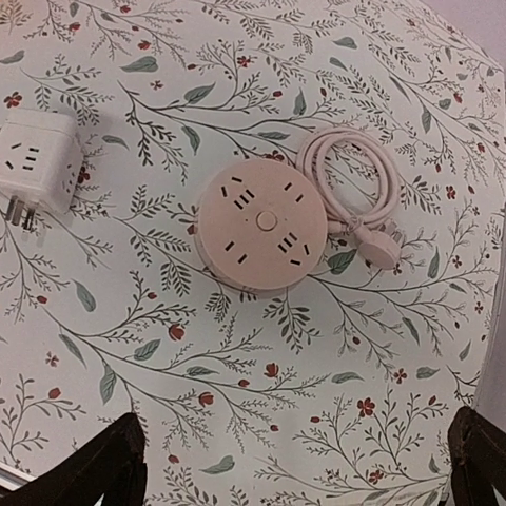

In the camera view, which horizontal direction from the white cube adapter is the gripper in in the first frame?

Right.

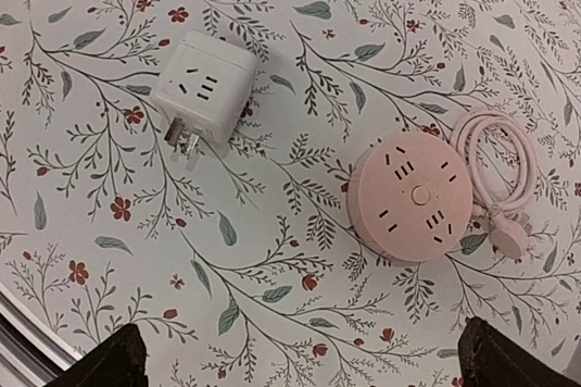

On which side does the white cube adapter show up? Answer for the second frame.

Left.

